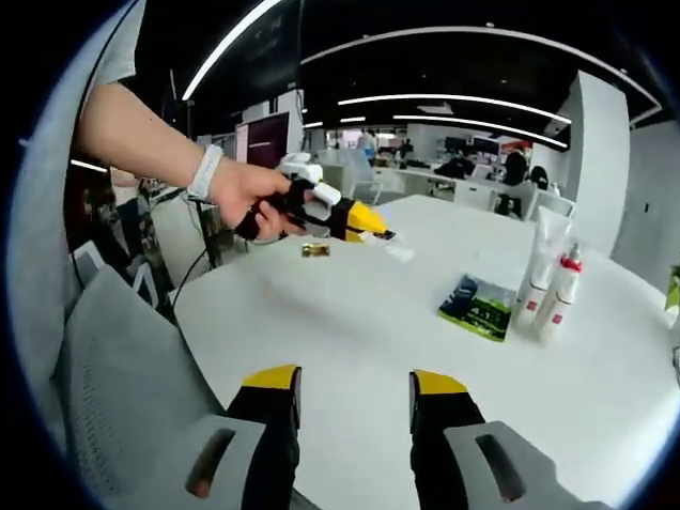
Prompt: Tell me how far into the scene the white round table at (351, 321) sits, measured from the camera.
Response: Maybe 308 millimetres.

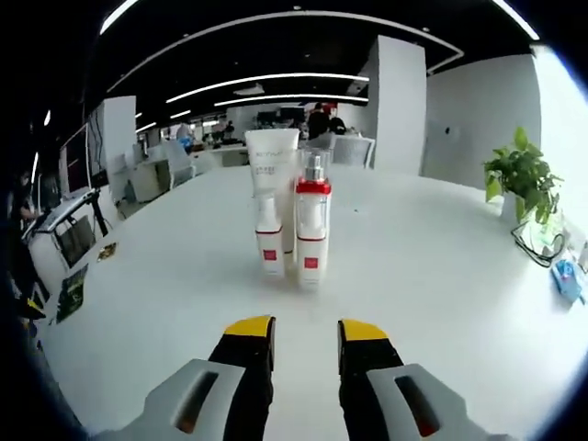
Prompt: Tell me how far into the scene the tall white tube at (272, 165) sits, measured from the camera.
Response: Maybe 198 millimetres.

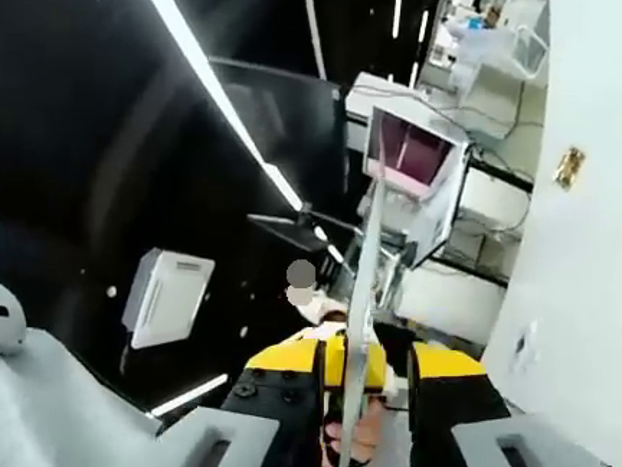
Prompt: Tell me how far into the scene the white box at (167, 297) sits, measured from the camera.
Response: Maybe 2593 millimetres.

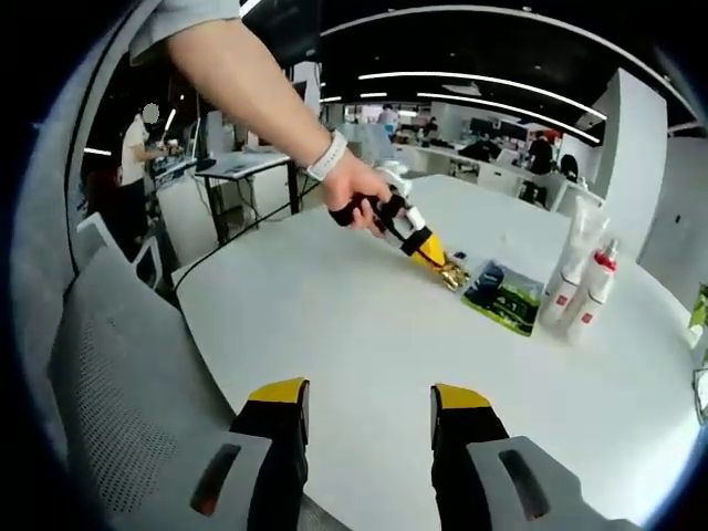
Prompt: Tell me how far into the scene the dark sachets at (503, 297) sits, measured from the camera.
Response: Maybe 311 millimetres.

